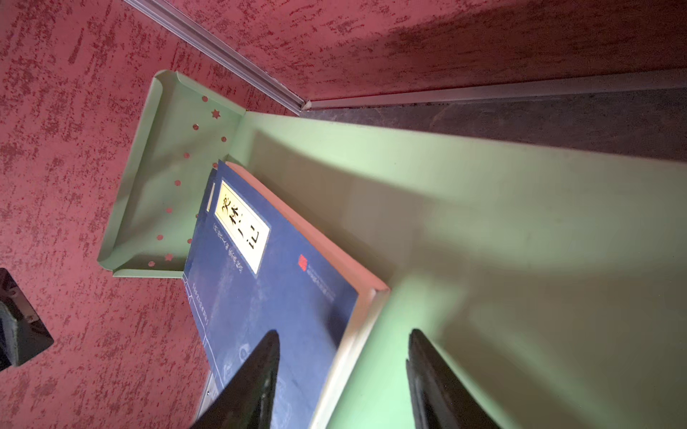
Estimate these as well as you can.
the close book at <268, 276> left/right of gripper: Left.
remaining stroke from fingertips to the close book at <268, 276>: 49 millimetres.
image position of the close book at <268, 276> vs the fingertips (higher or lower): Higher.
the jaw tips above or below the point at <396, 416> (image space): Above.
